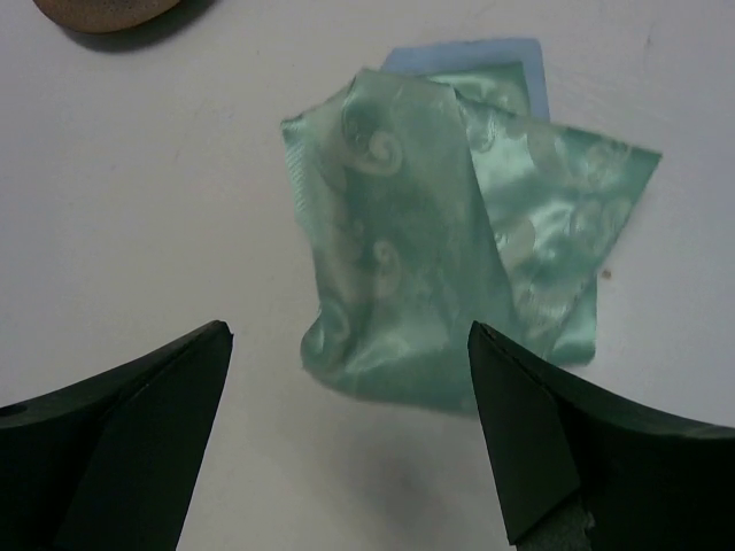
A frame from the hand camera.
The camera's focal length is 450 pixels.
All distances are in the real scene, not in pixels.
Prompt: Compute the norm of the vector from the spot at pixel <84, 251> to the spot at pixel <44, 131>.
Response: Around 13.4 cm

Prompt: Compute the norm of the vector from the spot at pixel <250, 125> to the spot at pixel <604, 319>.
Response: Around 29.4 cm

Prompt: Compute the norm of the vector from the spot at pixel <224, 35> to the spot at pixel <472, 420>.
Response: Around 36.5 cm

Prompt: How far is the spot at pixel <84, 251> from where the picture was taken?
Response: Around 38.1 cm

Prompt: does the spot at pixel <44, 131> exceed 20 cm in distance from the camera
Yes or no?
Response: Yes

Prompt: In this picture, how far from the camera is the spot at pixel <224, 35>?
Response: Around 37.9 cm

